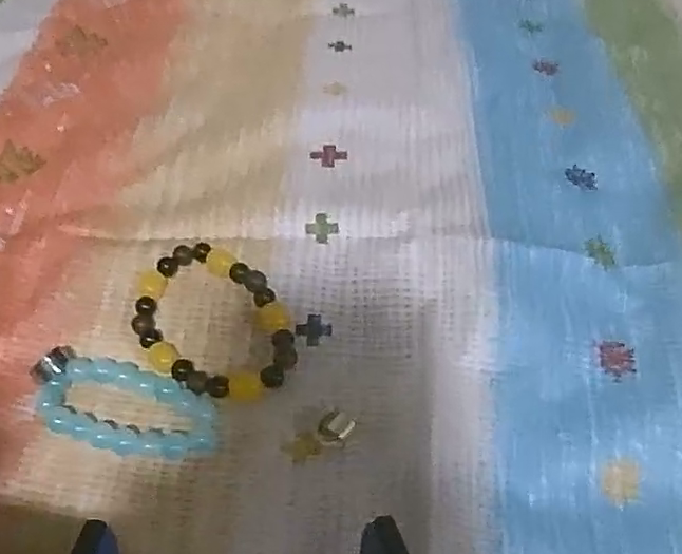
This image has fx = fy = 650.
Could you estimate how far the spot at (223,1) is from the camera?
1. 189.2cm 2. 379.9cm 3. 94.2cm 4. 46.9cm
4

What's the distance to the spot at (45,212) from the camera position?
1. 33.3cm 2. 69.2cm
1

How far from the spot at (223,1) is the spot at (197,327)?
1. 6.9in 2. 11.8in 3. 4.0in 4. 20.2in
2

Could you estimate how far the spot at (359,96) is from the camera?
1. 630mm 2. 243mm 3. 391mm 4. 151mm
3

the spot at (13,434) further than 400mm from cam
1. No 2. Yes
1

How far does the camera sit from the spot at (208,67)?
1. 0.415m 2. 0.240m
1

